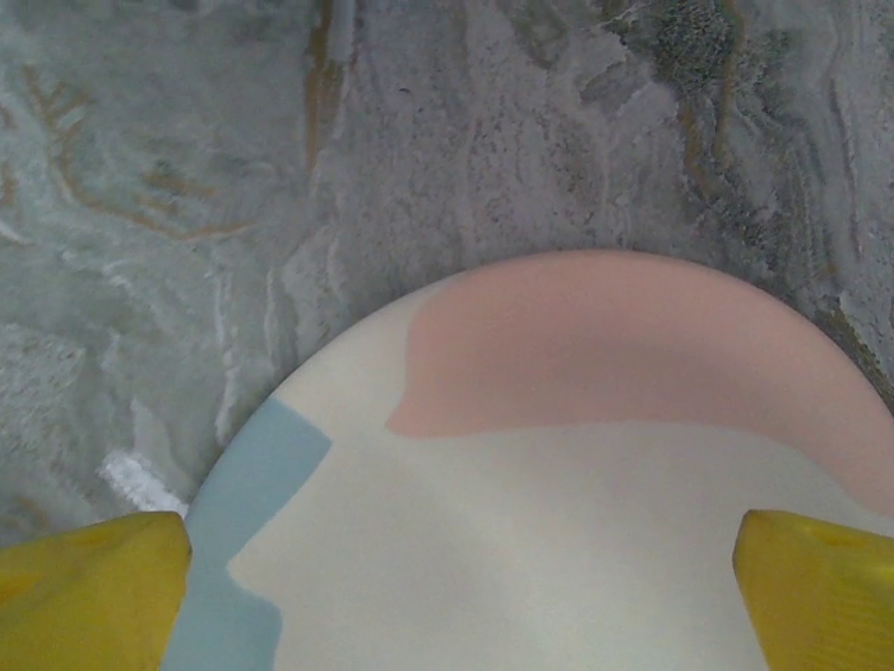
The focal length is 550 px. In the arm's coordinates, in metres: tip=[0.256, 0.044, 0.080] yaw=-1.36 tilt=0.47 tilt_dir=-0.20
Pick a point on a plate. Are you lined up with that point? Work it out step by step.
Plate: pixel (507, 478)
Going straight down, the gripper lands at: (416, 455)
Error right in the image ≈ 0.027 m
Error up in the image ≈ -0.009 m
Image right, in the arm's axes = (cos(yaw), sin(yaw)) = (cos(-1.36), sin(-1.36)) = (0.209, -0.978)
Image up, in the arm's axes = (-sin(yaw), cos(yaw)) = (0.978, 0.209)
Move = error right · image right + error up · image up = 0.027 · (0.209, -0.978) + (-0.009) · (0.978, 0.209) = (-0.003, -0.028) m
Target = tip + move = (0.256, 0.044) + (-0.003, -0.028) = (0.253, 0.016) m
Length of the move = √((-0.003)² + (-0.028)²) = 0.028 m
Lined up (within 0.02 m)? 0.028 ≥ 0.02, so no
